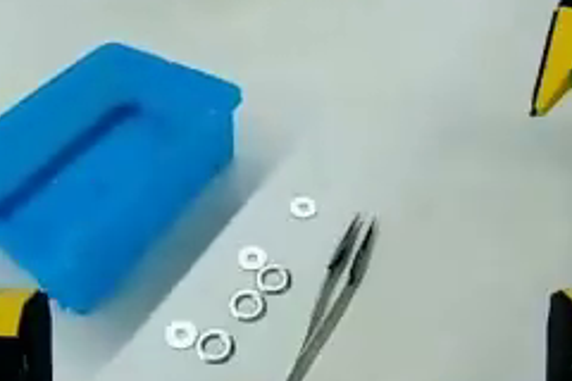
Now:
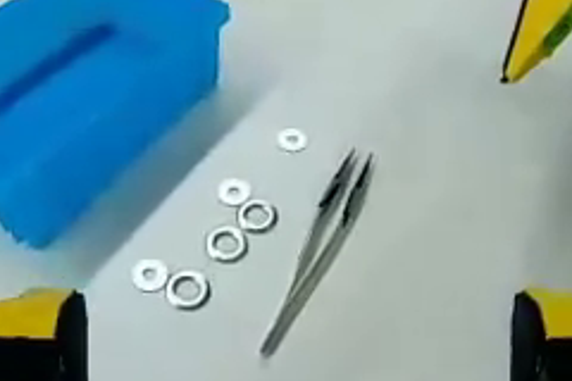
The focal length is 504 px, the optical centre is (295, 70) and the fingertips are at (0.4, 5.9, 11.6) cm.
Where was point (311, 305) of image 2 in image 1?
[323, 355]
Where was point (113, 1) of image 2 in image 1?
[132, 84]
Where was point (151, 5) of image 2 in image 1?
[168, 89]
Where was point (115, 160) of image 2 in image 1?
[145, 234]
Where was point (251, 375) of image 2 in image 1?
out of view
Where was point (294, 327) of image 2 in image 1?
[309, 374]
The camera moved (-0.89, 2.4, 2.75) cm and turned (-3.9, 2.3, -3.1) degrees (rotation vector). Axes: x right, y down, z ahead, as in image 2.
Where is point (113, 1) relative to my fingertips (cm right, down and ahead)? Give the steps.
Match in image 1: (132, 84)
Lens distortion: too large to triangulate
Depth by eye ≈ 32.4 cm
Right of the camera ≈ -12.4 cm
Down from the camera ≈ -4.7 cm
Offset = (right, down, depth) - fingertips = (-12.4, -4.7, 32.4) - (0.4, 5.9, 11.6) = (-12.8, -10.6, 20.8) cm
If I closed now, would that point be between the fingertips? no
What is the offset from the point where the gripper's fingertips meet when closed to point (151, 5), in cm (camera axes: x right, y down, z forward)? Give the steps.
Match in image 1: (168, 89)
Lens distortion: small
Corrected for the turn = (168, 89) rotated by (3.9, -2.3, 3.1) degrees = (146, 47)
Parallax in y = 47 - 5 = 42 px
Pixels from centre = 47 - 70 = -23 px
Depth = (focal length × move down - pixels from centre × move ahead) / parallax = (504 × 2.4 - (-23) × 2.75) / 42 = (1209.6 - (-63.25)) / 42 = 1272.85 / 42 = 30.3 cm
Right of the camera ≈ -8.9 cm
Down from the camera ≈ -4.0 cm
Offset = (right, down, depth) - fingertips = (-8.9, -4.0, 30.3) - (0.4, 5.9, 11.6) = (-9.3, -9.9, 18.7) cm
If I closed now, would that point be between the fingertips? no
